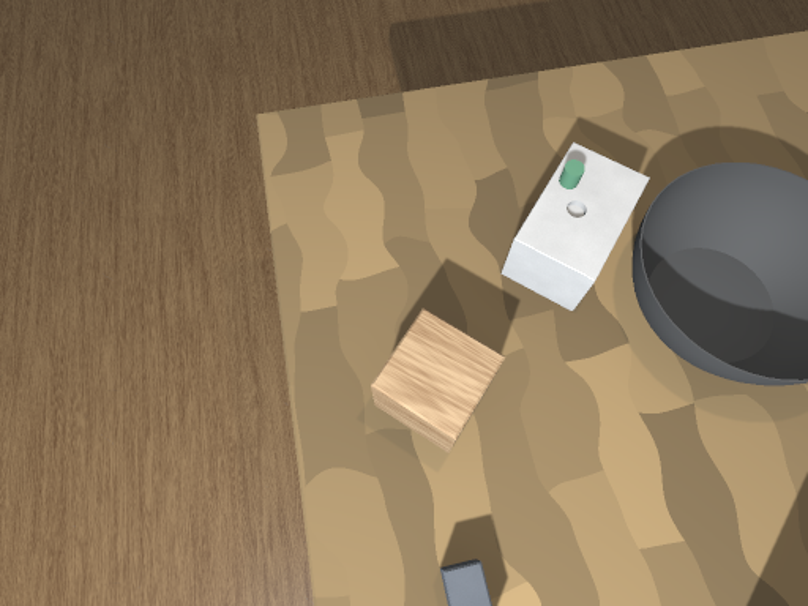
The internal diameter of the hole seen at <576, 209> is 0.6 inches.
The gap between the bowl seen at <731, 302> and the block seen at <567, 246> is 0.4 inches.
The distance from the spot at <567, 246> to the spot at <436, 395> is 5.6 inches.
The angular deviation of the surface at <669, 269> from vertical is 90°.
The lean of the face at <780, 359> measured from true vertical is 36°.
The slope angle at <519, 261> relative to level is 90°.
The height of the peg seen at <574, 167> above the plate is 0.6 inches.
